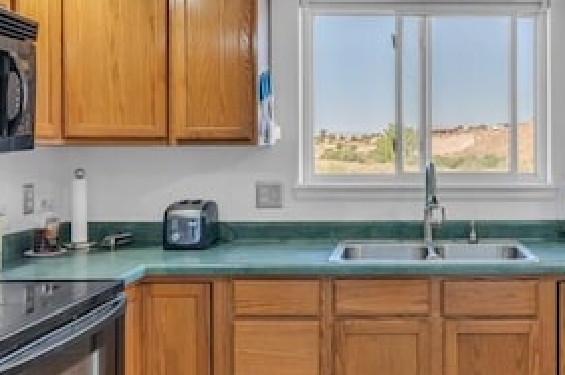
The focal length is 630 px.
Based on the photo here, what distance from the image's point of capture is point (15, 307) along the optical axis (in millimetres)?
1938

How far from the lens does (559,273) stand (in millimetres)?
2250

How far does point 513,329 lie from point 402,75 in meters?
1.33

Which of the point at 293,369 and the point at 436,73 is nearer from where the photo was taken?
the point at 293,369

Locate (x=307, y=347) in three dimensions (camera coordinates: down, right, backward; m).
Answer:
(0.61, 0.11, -2.47)

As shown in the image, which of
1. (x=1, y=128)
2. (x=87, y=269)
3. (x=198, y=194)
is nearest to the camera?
(x=1, y=128)

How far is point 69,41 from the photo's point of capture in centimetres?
265

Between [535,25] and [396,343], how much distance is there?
5.42 feet

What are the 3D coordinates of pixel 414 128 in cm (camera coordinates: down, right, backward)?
(-29, 65, -300)

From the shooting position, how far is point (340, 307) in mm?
2437

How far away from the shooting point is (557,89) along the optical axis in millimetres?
2790

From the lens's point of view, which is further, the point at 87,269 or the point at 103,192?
the point at 103,192

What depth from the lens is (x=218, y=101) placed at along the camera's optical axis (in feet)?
9.05

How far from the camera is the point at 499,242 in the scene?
279cm

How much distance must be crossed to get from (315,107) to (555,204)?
1.25m

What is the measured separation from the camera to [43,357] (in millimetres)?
1807

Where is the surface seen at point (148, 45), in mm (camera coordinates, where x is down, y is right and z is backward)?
(-599, -536, -2755)

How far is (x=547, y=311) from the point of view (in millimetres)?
2283

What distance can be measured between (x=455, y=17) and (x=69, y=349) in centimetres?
214

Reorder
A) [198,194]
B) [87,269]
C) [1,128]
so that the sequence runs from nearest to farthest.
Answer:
[1,128] → [87,269] → [198,194]

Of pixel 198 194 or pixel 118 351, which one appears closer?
pixel 118 351

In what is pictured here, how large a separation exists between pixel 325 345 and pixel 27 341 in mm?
1083

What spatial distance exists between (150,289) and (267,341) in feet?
1.60
